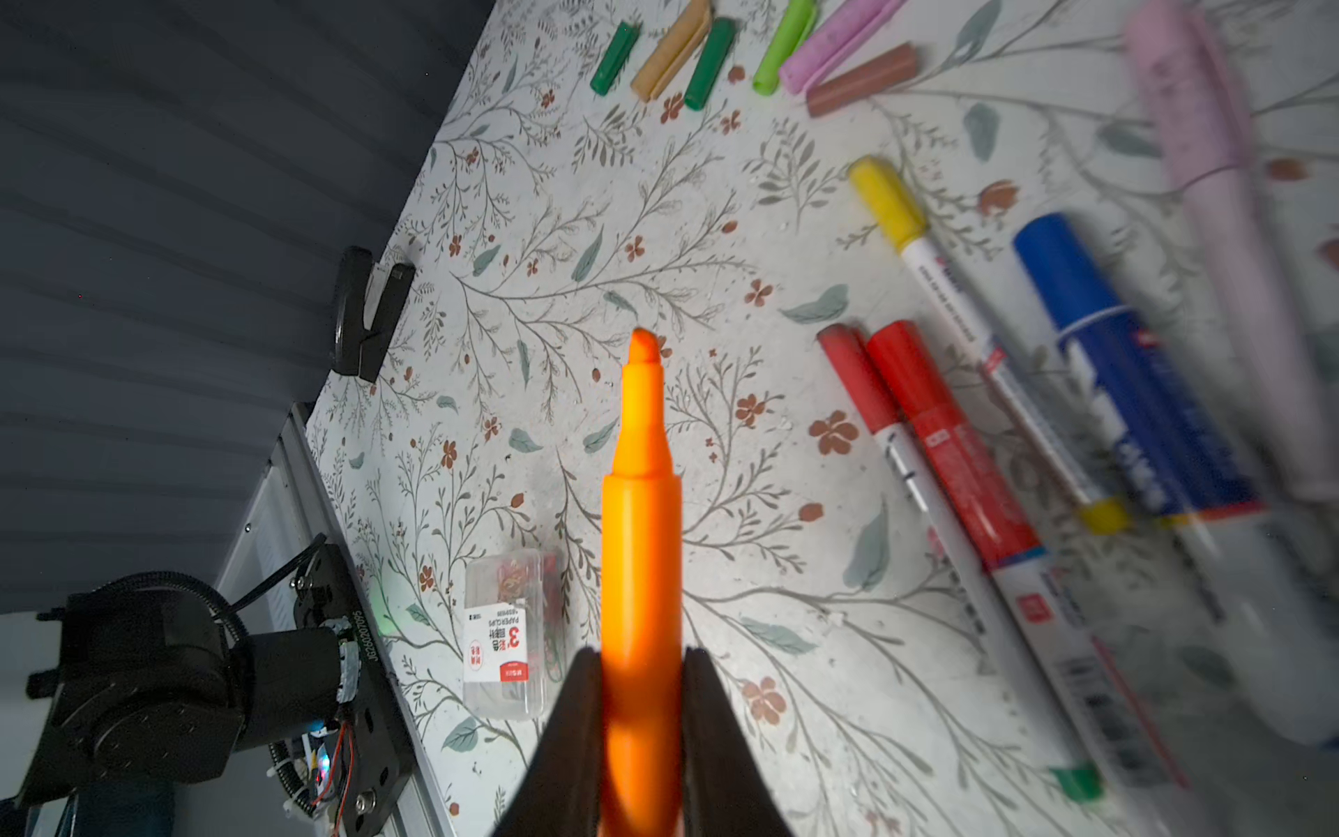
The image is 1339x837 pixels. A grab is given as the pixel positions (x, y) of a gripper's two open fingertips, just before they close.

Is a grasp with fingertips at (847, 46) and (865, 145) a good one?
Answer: No

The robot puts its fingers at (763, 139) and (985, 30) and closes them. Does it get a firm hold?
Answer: Yes

